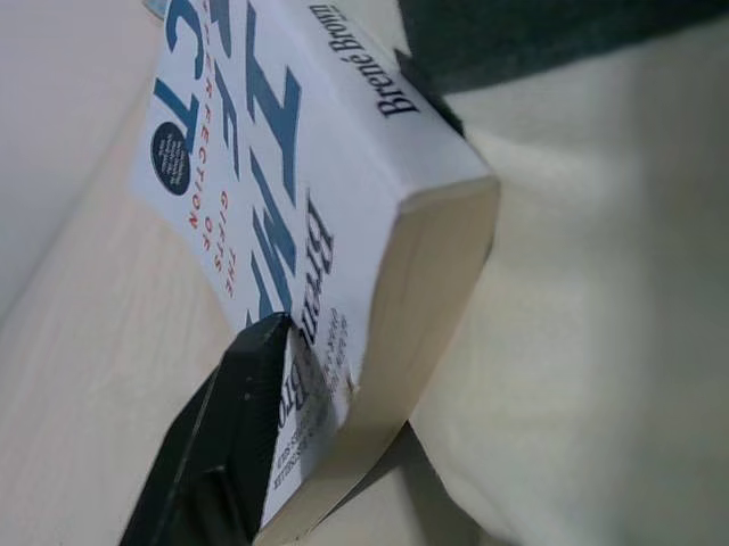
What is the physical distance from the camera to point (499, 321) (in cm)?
7.3

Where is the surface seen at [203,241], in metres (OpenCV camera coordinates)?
(-0.063, -0.010, 0.178)

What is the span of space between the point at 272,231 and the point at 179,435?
5.5 cm

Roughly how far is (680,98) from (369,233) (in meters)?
0.047

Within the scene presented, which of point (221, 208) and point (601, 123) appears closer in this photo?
point (601, 123)

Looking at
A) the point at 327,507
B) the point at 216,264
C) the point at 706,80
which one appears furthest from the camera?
the point at 216,264

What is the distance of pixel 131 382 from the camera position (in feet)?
0.754

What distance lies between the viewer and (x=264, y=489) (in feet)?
0.255

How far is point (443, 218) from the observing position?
65mm

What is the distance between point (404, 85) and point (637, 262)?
4.9cm

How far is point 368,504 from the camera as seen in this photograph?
122mm

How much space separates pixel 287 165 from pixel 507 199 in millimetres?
47

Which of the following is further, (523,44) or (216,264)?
(216,264)

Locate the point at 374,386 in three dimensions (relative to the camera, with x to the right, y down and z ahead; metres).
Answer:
(0.001, 0.021, 0.081)

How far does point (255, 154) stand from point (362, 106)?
0.052m

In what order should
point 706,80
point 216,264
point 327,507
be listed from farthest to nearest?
point 216,264, point 327,507, point 706,80

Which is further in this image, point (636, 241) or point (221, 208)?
point (221, 208)

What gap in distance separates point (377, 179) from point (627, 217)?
40 millimetres

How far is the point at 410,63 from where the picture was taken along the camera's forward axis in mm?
84

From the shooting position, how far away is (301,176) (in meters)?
0.090

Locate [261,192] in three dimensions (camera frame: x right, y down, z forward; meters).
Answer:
(-0.027, -0.019, 0.120)

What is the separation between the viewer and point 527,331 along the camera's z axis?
0.073 metres

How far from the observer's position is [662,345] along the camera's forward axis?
78 millimetres
